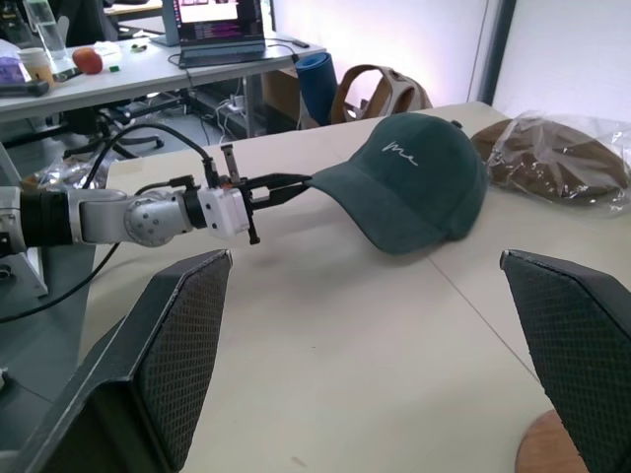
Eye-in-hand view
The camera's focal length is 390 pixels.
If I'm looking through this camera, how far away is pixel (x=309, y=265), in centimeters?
47.4
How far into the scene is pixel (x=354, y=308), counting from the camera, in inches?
16.5
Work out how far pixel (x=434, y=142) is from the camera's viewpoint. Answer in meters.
0.493
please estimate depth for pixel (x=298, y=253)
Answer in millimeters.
491
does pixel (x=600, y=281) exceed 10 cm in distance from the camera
no
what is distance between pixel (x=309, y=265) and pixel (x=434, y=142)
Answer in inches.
8.8
